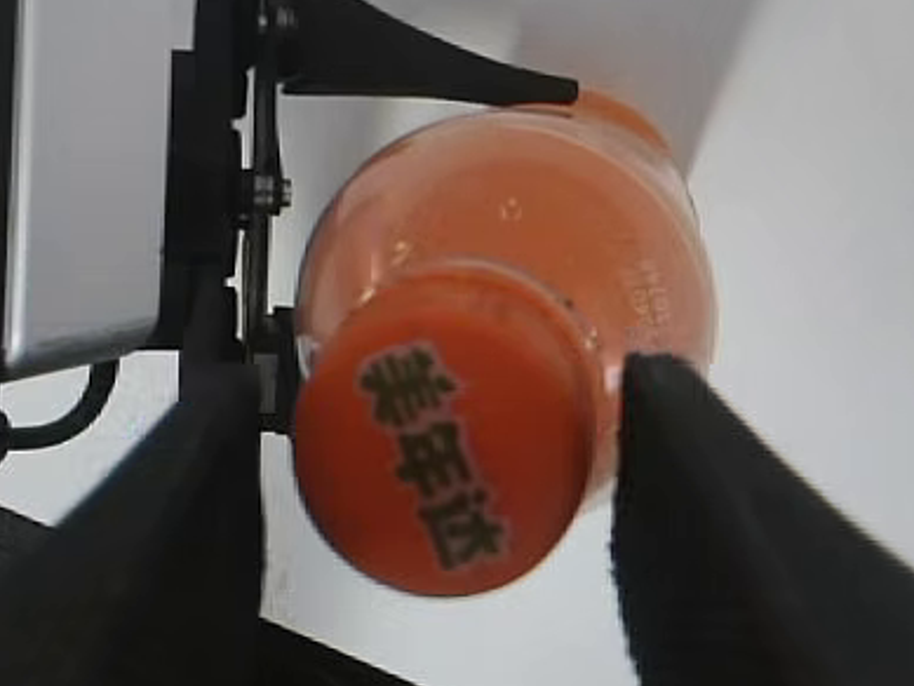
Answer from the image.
What's the range from the camera to the cap seen at 442,459? Say it as you would aloud. -> Eleven centimetres.
